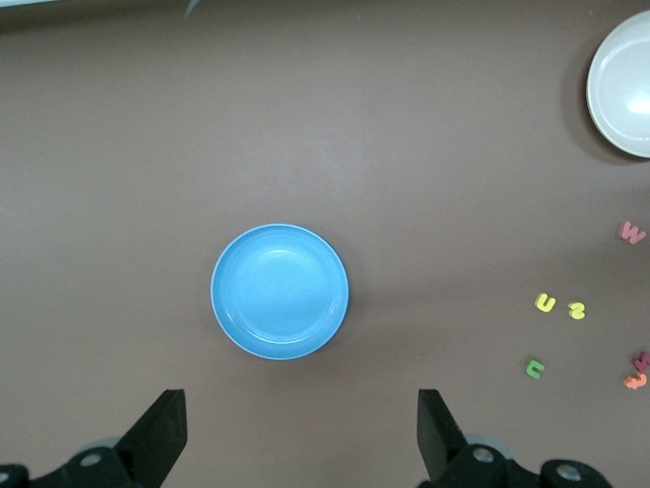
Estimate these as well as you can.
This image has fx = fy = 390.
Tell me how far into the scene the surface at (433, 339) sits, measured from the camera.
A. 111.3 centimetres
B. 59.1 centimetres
B
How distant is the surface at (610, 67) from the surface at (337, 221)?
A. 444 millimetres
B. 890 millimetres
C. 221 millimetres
A
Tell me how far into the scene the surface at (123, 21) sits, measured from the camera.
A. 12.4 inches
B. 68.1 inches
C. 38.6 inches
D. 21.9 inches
D
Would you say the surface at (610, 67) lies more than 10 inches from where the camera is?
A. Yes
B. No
A
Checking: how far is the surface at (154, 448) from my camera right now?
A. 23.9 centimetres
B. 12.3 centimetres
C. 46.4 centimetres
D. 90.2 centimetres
B
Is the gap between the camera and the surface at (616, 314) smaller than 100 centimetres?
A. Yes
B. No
A
